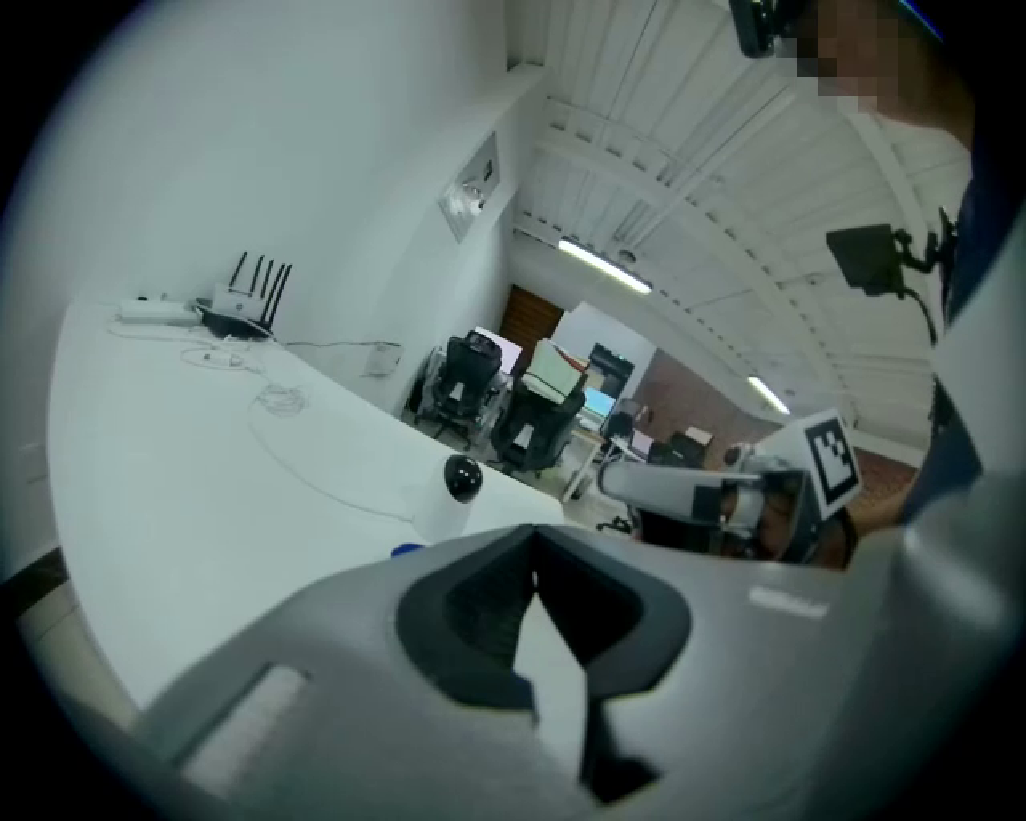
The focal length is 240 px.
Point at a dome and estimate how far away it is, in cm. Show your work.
Position in the image: (464, 478)
Endpoints: (463, 456), (463, 502)
Size in pixels = 502 - 456 = 46 px
Physical size ≈ 5.7 cm
Distance = focal length × physical size / size in pixels = 240 × 5.7 / 46 = 29.7 cm
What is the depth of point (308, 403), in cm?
39.1
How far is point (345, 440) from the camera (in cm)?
36.7
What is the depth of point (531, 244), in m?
3.25
